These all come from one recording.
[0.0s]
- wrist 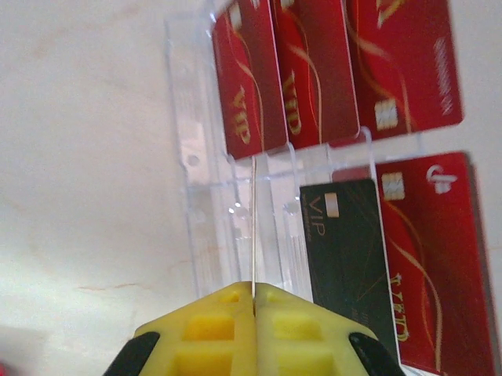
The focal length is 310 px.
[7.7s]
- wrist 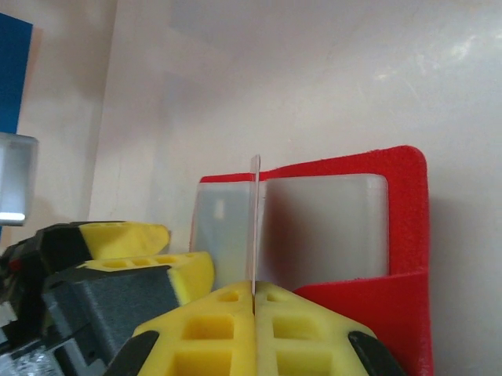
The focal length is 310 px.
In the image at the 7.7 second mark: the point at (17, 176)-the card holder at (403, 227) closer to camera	the card holder at (403, 227)
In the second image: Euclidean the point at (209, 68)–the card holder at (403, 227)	18.7 cm
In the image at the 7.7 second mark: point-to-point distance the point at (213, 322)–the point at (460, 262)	6.7 cm
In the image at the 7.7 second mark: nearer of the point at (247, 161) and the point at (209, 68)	the point at (247, 161)
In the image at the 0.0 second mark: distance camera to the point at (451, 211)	11.4 cm
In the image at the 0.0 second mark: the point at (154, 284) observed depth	19.9 cm
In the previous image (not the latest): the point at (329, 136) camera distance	13.7 cm
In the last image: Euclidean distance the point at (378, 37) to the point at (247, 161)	8.6 cm
